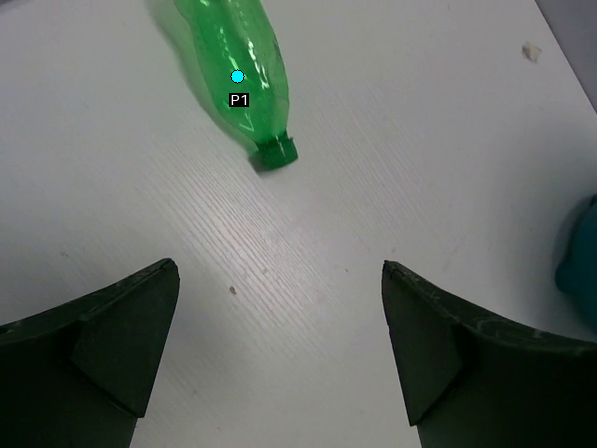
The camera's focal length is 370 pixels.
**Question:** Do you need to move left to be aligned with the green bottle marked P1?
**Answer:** yes

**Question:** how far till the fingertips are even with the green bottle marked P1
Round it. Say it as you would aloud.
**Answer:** seven inches

